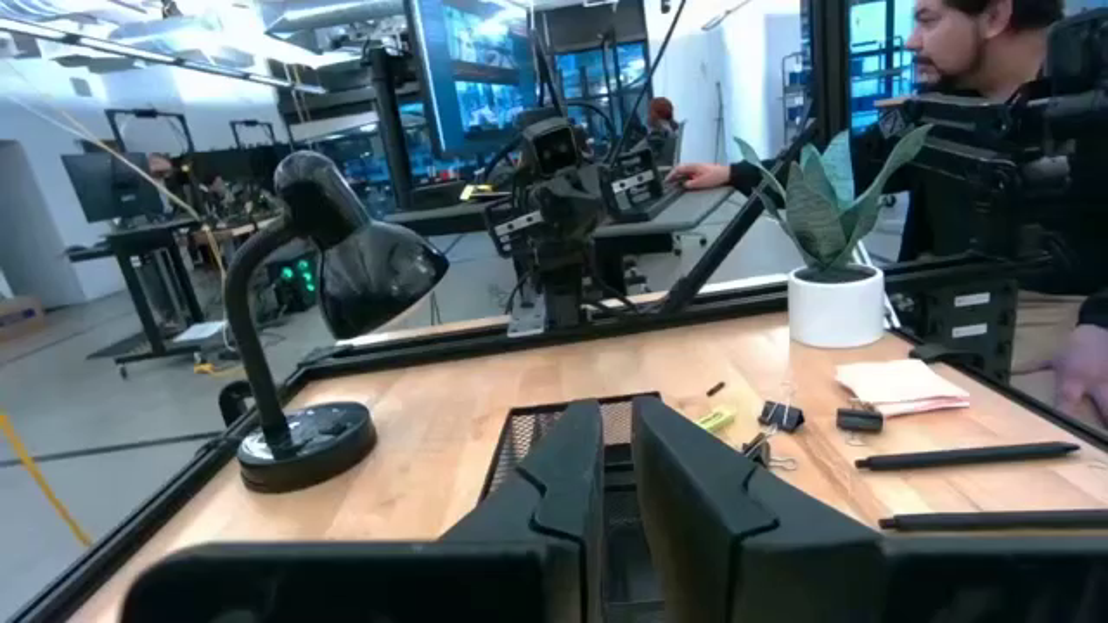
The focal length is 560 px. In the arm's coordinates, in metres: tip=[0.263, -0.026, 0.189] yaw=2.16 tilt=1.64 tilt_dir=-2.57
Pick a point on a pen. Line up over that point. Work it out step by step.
Pen: pixel (1032, 450)
Going straight down, the gripper lands: below the picture
Offset right in the picture ~ 0.293 m
Offset up in the picture ~ 0.243 m
Picture right, in the arm's axes = (cos(yaw), sin(yaw)) = (cos(2.16), sin(2.16)) = (-0.556, 0.831)
Picture up, in the arm's axes = (-sin(yaw), cos(yaw)) = (-0.831, -0.556)
Move = offset right * picture right + offset up * picture up = 0.293 * (-0.556, 0.831) + 0.243 * (-0.831, -0.556) = (-0.365, 0.108) m
New position = tip + move = (0.263, -0.026) + (-0.365, 0.108) = (-0.102, 0.082) m
Length of the move = sqrt((-0.365)**2 + 0.108**2) = 0.381 m
Lined up to begin with (within 0.02 m)? 0.381 >= 0.02, so no
